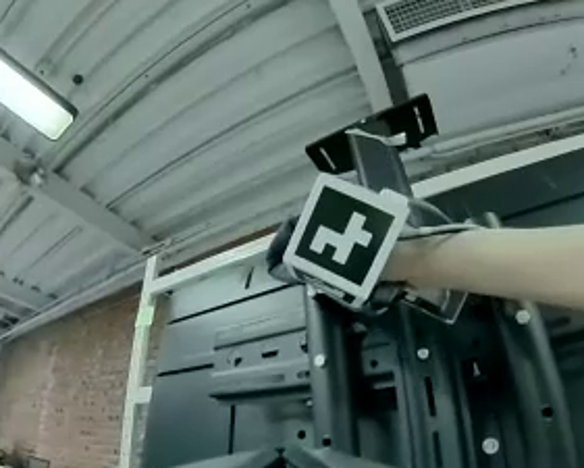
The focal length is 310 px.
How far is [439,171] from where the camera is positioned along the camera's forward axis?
5.232ft

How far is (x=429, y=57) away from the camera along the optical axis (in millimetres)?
1217

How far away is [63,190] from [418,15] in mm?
2279

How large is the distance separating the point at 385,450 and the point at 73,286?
150.87 inches

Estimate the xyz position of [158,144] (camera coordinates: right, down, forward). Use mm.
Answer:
(-801, -568, 1839)

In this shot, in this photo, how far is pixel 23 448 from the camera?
210.3 cm

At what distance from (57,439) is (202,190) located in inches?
97.93

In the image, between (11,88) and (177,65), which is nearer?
(11,88)

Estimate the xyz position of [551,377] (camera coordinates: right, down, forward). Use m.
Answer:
(0.233, 0.115, 0.215)

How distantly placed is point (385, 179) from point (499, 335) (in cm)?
28.5

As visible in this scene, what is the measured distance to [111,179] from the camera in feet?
6.62

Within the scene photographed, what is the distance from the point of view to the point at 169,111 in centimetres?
167.1

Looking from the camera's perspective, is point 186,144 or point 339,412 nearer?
point 339,412

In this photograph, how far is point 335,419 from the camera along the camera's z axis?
290 millimetres

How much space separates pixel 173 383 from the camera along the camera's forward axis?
60.3cm

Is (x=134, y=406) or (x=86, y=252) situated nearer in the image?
(x=134, y=406)

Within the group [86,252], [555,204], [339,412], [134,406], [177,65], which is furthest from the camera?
[86,252]

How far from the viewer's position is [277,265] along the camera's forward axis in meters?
0.37

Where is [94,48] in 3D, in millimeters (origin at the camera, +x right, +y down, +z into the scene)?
(-937, -949, 1318)

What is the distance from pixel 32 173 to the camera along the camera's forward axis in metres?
1.39

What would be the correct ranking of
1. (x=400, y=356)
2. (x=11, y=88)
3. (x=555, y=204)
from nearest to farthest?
1. (x=400, y=356)
2. (x=555, y=204)
3. (x=11, y=88)

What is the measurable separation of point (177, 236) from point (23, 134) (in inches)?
51.06

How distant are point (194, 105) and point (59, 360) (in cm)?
277.6
